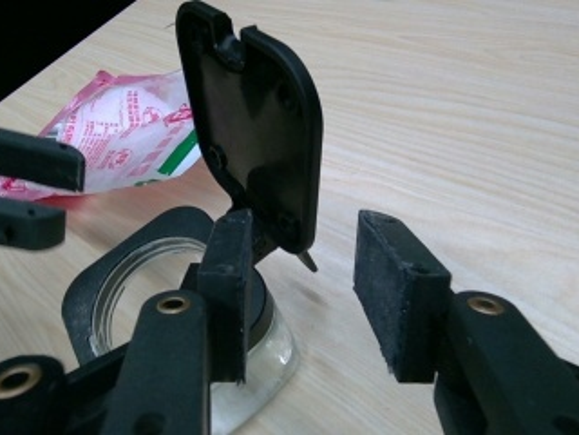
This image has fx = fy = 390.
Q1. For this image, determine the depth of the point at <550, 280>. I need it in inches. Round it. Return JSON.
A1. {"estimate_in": 8}

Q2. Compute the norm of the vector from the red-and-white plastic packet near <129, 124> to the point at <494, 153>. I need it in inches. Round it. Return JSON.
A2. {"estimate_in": 11}

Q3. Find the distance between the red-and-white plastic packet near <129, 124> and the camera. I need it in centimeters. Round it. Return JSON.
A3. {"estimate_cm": 31}

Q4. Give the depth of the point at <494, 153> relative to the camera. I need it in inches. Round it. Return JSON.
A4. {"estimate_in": 10}

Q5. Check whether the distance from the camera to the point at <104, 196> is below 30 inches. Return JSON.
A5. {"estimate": true}

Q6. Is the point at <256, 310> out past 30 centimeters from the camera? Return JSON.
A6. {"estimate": false}

